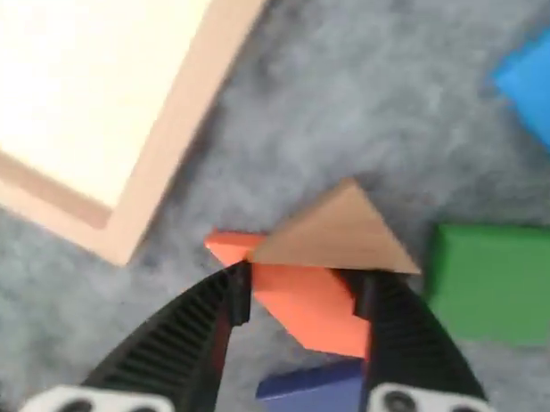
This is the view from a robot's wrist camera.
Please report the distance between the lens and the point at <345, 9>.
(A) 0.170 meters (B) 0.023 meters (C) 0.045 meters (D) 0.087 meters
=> D
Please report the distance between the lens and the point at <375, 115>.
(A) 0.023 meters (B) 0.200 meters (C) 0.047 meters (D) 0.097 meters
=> D
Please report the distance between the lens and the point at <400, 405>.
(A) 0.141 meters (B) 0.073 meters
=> B
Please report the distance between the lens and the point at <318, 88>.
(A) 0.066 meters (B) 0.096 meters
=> B
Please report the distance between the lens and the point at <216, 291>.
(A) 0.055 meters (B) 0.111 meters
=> B
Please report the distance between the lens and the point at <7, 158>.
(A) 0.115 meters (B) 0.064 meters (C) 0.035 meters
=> A
